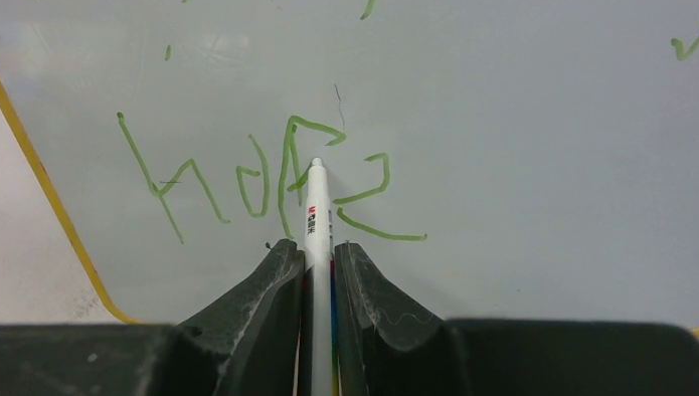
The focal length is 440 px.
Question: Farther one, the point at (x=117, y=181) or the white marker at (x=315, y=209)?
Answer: The point at (x=117, y=181).

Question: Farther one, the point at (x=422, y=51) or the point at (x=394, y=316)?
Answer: The point at (x=422, y=51).

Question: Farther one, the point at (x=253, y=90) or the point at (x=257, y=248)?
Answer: The point at (x=257, y=248).

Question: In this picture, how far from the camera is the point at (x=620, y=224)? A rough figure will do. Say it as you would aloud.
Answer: Twenty-one centimetres.

